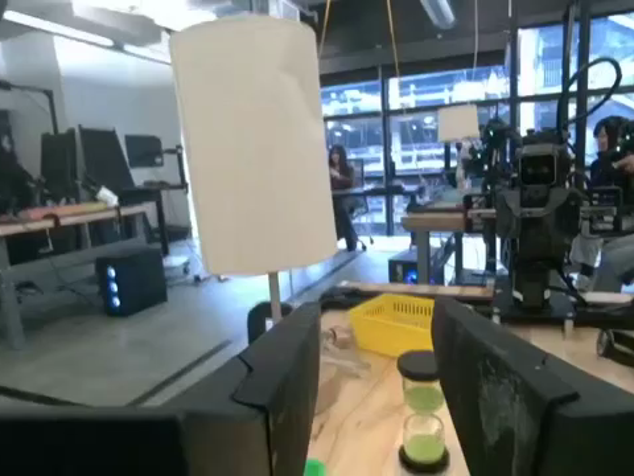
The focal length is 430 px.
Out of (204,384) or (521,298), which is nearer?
(204,384)

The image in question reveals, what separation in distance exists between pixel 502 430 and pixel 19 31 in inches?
204.54

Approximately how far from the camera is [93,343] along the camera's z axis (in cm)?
314.8

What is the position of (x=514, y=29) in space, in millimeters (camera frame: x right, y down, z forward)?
(1870, -1970, 3928)

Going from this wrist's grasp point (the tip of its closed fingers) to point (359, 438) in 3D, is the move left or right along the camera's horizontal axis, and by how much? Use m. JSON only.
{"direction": "right", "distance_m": 0.027}

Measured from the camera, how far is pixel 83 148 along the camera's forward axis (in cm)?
390.6

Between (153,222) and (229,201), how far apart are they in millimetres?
4762

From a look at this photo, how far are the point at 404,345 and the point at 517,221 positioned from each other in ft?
0.726

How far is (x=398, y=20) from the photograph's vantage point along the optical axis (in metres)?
4.312

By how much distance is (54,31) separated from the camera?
13.370 feet

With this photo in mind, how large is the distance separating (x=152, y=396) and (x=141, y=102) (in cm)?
369.0

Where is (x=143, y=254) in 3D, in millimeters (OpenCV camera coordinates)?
(-1498, 144, 3789)

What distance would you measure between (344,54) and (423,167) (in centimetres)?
148.0

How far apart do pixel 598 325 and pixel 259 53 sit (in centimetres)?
62.2

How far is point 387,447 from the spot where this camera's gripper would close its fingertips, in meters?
0.359

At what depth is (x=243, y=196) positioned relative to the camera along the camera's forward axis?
1.419 feet

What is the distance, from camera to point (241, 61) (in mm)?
406

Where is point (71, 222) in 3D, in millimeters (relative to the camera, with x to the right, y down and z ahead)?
(-1853, -114, 3338)

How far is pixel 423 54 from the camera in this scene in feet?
14.078

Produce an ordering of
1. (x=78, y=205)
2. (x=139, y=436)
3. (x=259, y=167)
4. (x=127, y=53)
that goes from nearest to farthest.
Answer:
(x=139, y=436) < (x=259, y=167) < (x=78, y=205) < (x=127, y=53)

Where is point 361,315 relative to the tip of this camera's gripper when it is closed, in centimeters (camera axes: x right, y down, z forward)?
(5.2, 9.9, 54.6)

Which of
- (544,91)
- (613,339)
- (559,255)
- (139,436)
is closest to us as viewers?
(139,436)

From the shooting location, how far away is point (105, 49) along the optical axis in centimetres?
460.6

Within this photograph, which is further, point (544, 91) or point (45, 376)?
point (544, 91)

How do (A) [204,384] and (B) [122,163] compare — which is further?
(B) [122,163]

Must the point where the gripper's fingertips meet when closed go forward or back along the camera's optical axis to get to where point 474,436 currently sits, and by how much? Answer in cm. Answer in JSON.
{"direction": "back", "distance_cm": 2.9}

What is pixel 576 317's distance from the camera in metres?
0.643
